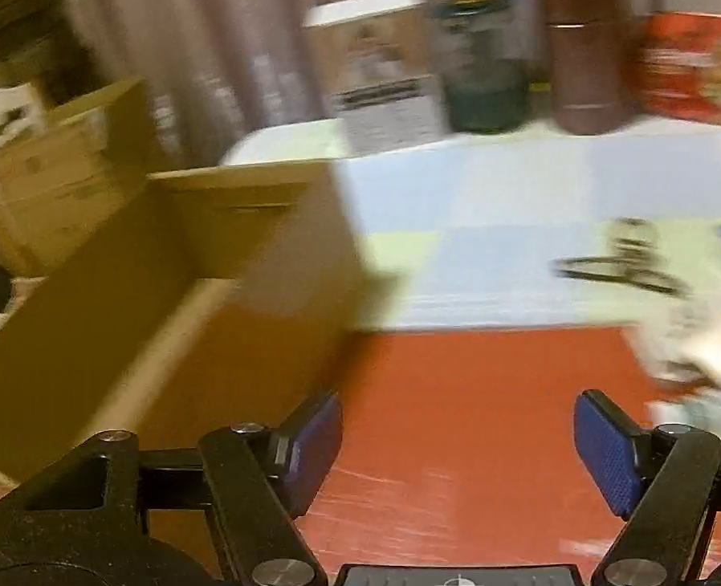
Operator: How distant is the point at [441, 388] from the black clip at [613, 265]?
Options: 18.1 cm | 10.1 cm
Robot: 18.1 cm
Operator: Can you see whether the red mat at [501, 385] or the point at [93, 27] is farther from the camera?
Options: the point at [93, 27] | the red mat at [501, 385]
Robot: the point at [93, 27]
Operator: Tell me how far into the scene the black clip at [613, 265] sits, measured from the camera.
Options: 80.6 cm | 46.9 cm
Robot: 46.9 cm
Operator: What is the distance between the red mat at [501, 385] and the point at [523, 526], measured point to point?
Options: 25.2 cm | 11.6 cm | 54.9 cm
Robot: 11.6 cm
Operator: How far from the camera would you say the point at [178, 343] is?
Options: 56.0 cm | 252.8 cm | 119.0 cm | 537.4 cm
Robot: 56.0 cm
Operator: In this picture, how far from the camera is the point at [350, 244]?
Options: 15.6 cm | 28.0 cm | 50.2 cm | 8.7 cm
Robot: 50.2 cm
